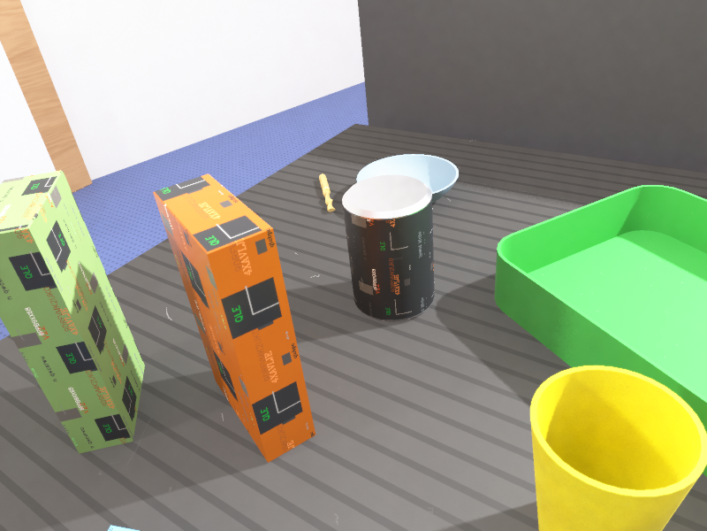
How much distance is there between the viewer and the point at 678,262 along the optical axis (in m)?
0.516

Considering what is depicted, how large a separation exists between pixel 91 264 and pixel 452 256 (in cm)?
33.4

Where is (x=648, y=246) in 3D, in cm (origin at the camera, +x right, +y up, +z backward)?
(28.6, 1.8, -54.1)

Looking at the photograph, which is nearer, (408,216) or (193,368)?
(408,216)

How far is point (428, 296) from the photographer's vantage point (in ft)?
1.602

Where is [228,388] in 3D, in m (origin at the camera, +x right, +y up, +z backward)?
(-0.091, -0.089, -0.403)

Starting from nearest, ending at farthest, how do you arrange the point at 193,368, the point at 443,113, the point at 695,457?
the point at 695,457 → the point at 193,368 → the point at 443,113

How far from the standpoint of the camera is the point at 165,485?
0.374 m

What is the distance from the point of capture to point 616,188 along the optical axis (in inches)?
25.60

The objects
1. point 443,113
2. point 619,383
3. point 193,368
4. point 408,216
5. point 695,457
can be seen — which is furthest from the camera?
point 443,113

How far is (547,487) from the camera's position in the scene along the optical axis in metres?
0.272

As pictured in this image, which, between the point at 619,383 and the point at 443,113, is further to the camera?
the point at 443,113

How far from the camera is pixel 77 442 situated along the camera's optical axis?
396mm

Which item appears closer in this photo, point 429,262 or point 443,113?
point 429,262

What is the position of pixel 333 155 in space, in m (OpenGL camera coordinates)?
(-0.029, 0.161, -0.816)

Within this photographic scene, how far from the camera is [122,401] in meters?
0.402

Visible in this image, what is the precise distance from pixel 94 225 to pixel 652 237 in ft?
7.037

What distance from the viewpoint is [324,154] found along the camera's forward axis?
822 mm

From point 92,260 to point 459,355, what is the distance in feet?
0.940

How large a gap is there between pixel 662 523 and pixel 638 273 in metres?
0.297

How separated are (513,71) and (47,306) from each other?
67.5cm

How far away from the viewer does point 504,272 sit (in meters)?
0.466

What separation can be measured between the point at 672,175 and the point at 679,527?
18.52 inches
